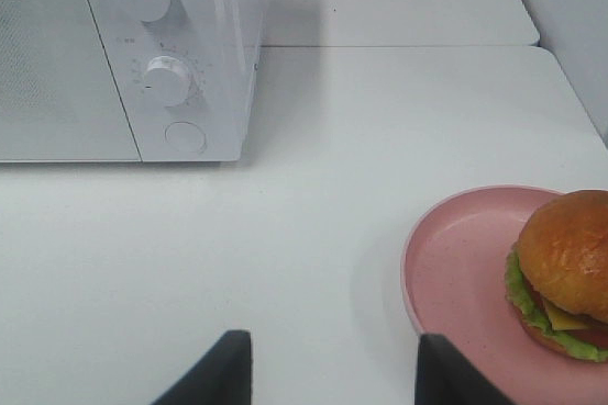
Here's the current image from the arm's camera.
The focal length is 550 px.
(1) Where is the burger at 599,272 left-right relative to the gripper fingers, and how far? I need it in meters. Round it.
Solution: 0.16 right
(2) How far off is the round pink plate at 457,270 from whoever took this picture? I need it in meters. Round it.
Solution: 0.43
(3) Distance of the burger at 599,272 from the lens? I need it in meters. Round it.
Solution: 0.33
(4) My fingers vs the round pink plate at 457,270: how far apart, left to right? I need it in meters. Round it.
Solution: 0.10 right
